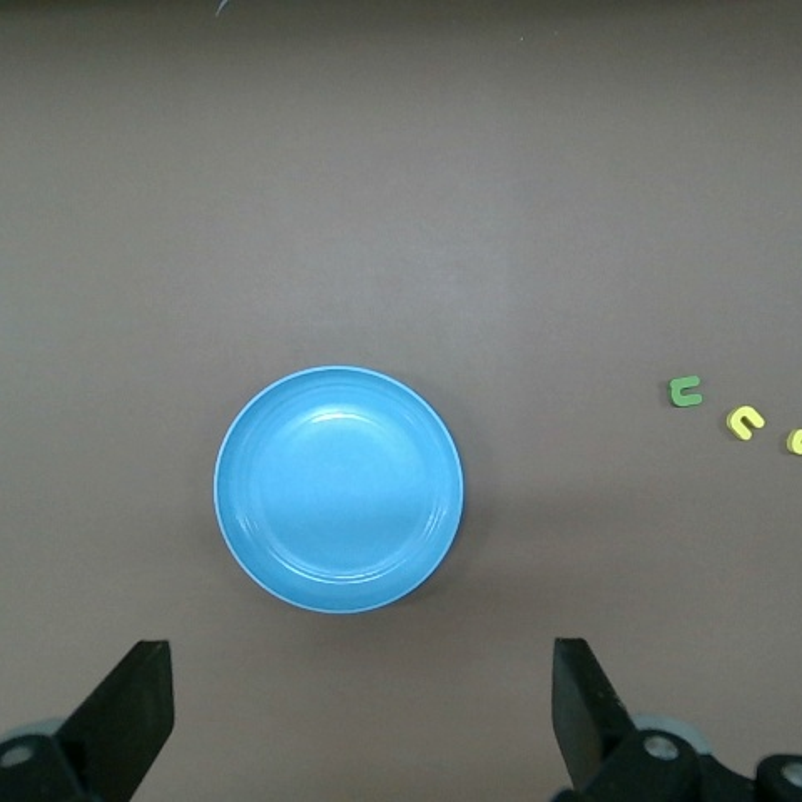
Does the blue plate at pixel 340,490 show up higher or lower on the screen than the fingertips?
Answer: higher
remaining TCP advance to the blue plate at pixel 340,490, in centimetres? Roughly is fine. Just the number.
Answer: 36
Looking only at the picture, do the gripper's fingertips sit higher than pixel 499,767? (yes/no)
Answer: yes
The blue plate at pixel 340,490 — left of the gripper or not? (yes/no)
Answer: yes
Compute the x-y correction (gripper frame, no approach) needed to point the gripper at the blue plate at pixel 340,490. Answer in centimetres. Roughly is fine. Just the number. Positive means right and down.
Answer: (-4, 4)
